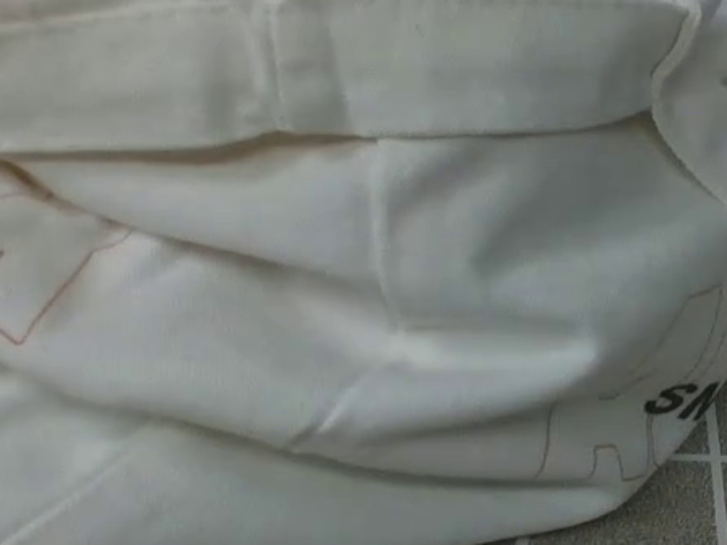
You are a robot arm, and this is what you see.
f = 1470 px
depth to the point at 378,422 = 28.9 cm
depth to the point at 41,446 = 28.9 cm
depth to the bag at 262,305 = 28.7 cm
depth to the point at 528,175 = 27.2 cm
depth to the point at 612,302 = 28.8 cm
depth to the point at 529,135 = 27.1 cm
